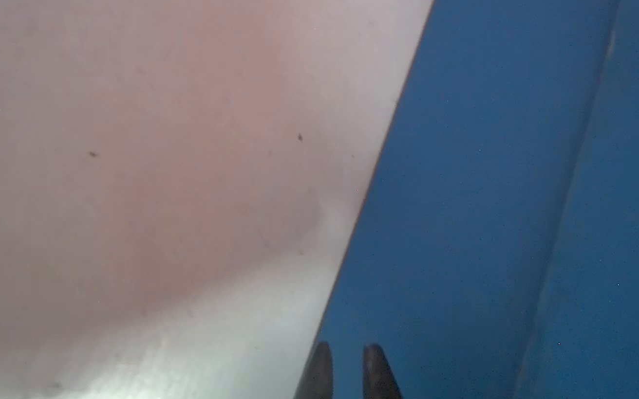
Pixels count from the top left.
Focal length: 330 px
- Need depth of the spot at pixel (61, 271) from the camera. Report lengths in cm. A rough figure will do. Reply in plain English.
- Measured from the camera, the spot at pixel (61, 271) is 9 centimeters away.
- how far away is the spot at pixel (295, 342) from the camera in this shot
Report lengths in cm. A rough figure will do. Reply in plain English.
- The distance between the lens and the spot at pixel (295, 342) is 14 centimeters.
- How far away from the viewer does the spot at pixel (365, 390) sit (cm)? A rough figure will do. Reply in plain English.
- Seen from the camera, the spot at pixel (365, 390) lies at a depth of 9 centimeters.
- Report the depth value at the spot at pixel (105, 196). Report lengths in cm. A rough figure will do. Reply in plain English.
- In this image, the depth of the spot at pixel (105, 196) is roughly 9 centimeters.
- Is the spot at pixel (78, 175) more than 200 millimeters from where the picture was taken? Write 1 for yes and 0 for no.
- 0
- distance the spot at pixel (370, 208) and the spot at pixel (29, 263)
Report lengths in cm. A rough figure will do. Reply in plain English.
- As the crow flies, the spot at pixel (370, 208) to the spot at pixel (29, 263) is 11 centimeters.
